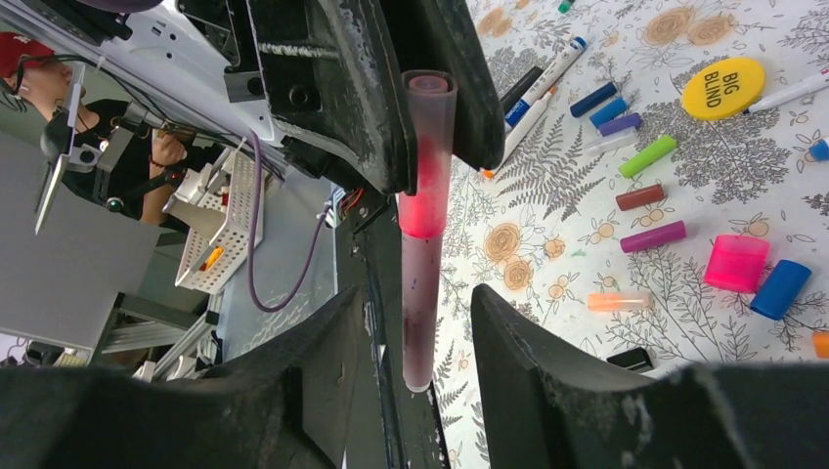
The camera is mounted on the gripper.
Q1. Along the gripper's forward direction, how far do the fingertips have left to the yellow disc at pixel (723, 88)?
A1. 195 millimeters.

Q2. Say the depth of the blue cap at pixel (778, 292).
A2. 224 millimeters.

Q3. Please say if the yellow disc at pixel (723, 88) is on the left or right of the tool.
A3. Right.

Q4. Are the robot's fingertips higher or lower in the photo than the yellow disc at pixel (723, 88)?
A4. Lower.

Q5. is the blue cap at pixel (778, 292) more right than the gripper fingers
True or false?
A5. True.

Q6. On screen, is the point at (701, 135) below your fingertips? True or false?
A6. False.

